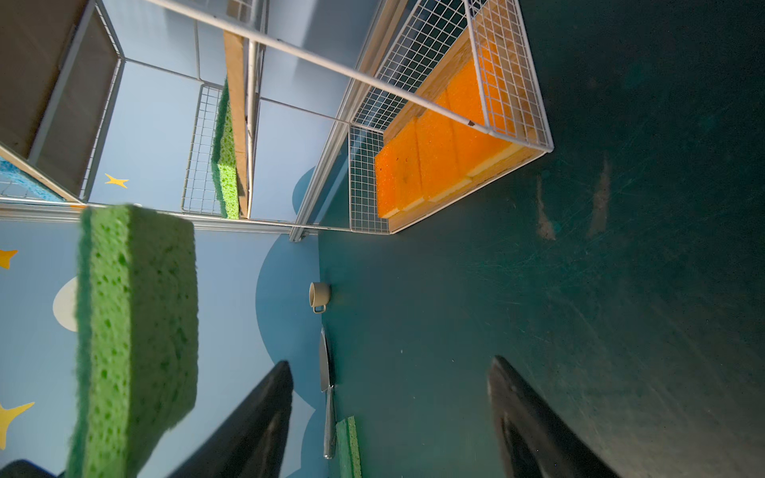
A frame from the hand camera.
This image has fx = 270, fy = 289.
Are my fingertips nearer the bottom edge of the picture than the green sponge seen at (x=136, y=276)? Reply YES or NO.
YES
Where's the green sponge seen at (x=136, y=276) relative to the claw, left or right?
left
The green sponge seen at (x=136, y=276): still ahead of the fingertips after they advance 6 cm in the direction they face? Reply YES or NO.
NO
